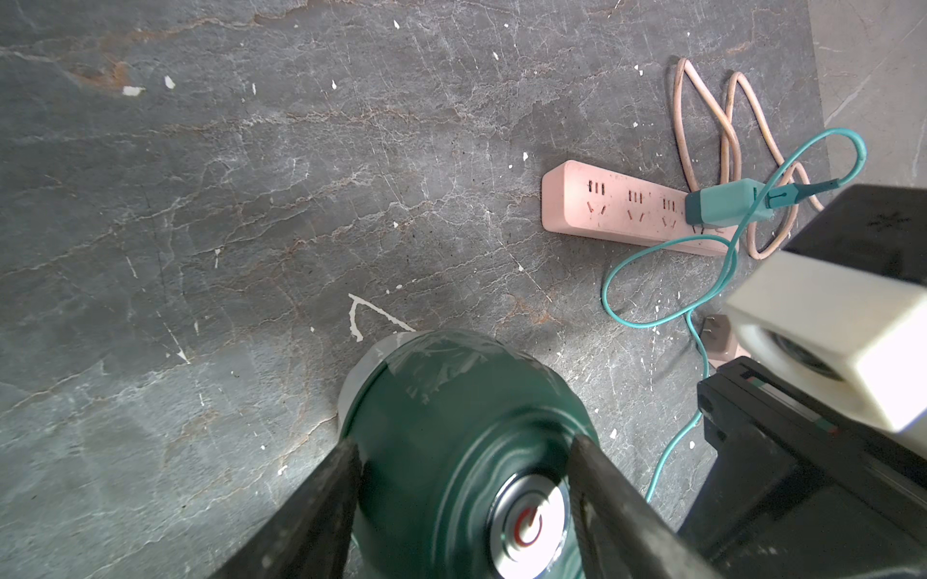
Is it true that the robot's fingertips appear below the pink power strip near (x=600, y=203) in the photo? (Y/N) Y
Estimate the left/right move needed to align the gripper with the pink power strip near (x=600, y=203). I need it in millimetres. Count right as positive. +99
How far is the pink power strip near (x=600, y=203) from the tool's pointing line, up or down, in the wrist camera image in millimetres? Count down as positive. -27
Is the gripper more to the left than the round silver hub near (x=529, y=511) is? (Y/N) Y
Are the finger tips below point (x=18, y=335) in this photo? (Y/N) Y
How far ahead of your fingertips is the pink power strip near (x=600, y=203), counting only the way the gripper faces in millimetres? 167
